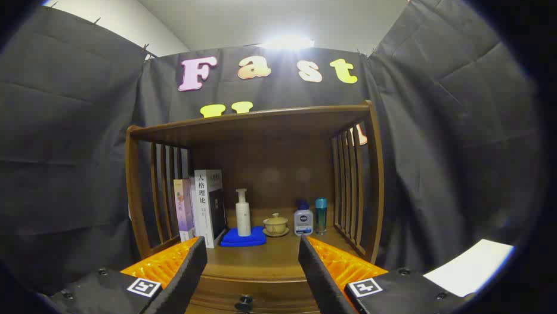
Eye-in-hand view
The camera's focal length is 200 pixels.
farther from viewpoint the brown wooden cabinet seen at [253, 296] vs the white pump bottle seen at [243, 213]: The white pump bottle.
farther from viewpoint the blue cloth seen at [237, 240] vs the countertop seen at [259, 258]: The blue cloth.
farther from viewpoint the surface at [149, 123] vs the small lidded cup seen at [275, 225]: The surface at [149, 123].
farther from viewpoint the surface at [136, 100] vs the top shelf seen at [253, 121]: The surface at [136, 100].
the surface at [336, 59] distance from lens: 147.2 cm.
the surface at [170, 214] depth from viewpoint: 50.5 cm.
